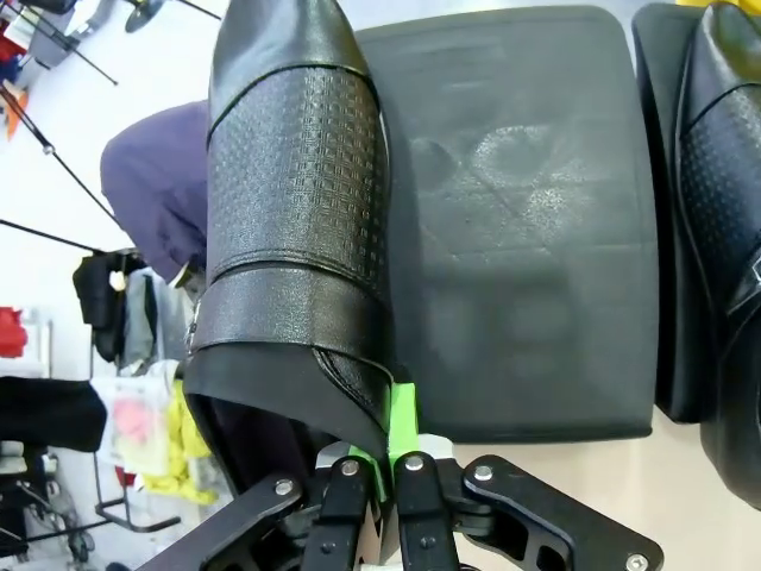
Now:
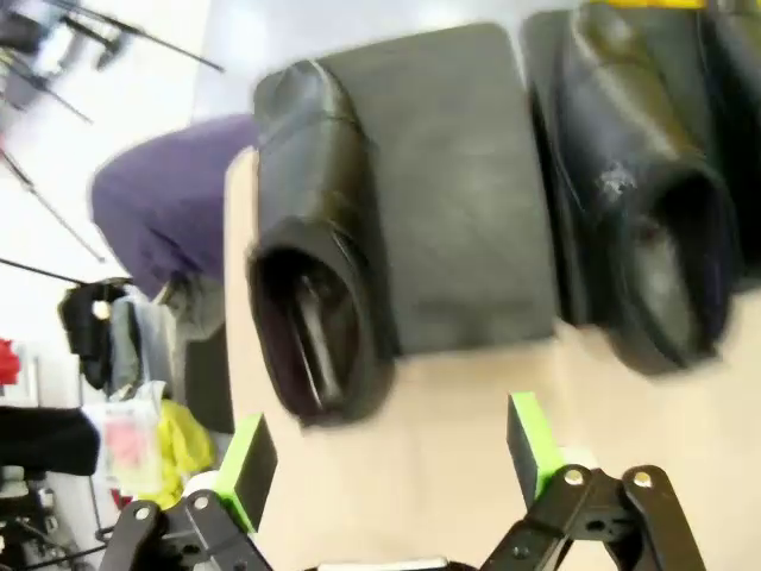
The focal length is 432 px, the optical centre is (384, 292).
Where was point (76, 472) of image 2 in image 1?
[80, 448]
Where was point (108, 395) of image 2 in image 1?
[119, 369]
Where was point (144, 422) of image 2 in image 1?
[154, 402]
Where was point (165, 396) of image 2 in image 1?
[178, 377]
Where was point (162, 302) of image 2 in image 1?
[179, 285]
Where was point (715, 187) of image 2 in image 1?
out of view
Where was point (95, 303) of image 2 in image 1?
[112, 274]
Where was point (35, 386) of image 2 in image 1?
[47, 352]
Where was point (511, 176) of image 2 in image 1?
[618, 215]
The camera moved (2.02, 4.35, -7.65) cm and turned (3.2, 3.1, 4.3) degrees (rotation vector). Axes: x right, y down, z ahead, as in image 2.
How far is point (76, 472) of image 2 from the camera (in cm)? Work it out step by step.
In image 1: (80, 448)
Lens distortion: too large to triangulate
Depth ≈ 109.3 cm
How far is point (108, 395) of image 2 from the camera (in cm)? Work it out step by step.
In image 1: (119, 369)
Lens distortion: too large to triangulate
Depth ≈ 137.4 cm
